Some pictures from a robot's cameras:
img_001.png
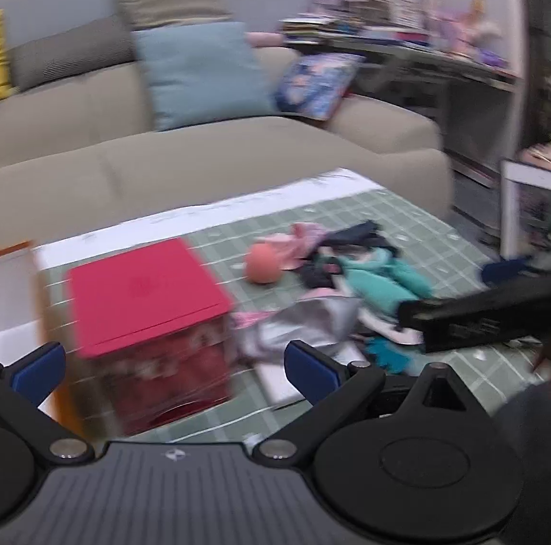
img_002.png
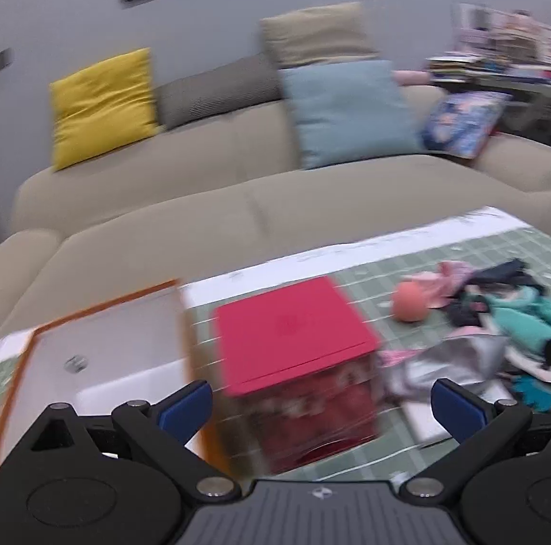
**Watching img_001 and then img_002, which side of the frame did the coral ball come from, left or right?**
Left

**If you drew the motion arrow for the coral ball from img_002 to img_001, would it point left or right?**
Left

